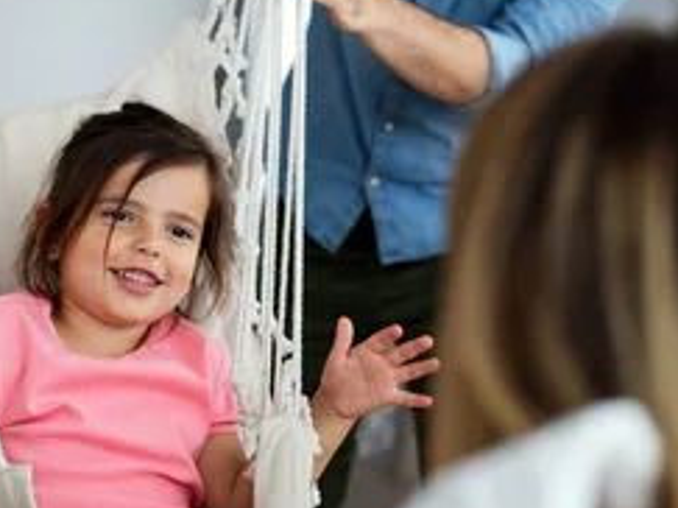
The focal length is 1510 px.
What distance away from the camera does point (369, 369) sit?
1389 mm

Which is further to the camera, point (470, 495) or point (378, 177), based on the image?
point (378, 177)

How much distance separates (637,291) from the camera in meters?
0.59

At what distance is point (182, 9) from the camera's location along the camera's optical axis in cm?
576

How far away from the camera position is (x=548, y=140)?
2.03 feet

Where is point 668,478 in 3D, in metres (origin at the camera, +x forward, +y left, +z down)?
(0.59, -0.13, 0.09)

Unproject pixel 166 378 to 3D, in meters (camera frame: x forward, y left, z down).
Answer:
(1.51, 0.17, 0.12)

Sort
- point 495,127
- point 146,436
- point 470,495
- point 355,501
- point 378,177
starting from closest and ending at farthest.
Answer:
1. point 470,495
2. point 495,127
3. point 146,436
4. point 378,177
5. point 355,501

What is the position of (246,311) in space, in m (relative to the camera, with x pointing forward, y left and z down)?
(1.45, 0.09, 0.05)

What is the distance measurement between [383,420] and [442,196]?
139 cm

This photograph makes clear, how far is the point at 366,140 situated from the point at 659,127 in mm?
1193

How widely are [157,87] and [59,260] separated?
0.93ft

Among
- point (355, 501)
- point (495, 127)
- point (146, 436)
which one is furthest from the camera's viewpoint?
point (355, 501)

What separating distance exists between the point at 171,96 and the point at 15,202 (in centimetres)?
21

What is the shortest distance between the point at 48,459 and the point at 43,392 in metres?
0.07

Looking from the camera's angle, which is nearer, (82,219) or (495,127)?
(495,127)

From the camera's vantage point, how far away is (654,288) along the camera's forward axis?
1.91ft

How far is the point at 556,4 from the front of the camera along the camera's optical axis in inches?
67.8

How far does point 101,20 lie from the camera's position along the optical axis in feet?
18.6

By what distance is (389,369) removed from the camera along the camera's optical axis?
4.53 ft

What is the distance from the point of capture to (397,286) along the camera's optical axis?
1.79 m

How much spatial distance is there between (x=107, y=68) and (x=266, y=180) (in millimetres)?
4318

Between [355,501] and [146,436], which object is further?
[355,501]
